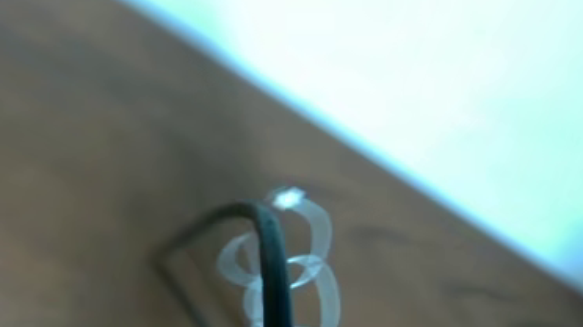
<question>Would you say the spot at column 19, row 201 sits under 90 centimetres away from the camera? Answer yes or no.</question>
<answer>yes</answer>
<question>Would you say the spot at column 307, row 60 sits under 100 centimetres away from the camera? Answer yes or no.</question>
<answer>yes</answer>
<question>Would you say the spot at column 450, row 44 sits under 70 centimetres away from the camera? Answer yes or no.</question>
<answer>yes</answer>
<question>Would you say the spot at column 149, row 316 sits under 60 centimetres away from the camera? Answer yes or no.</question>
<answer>yes</answer>
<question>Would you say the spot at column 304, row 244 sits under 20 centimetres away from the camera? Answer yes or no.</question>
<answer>no</answer>
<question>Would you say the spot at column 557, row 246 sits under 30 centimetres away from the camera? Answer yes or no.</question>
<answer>no</answer>
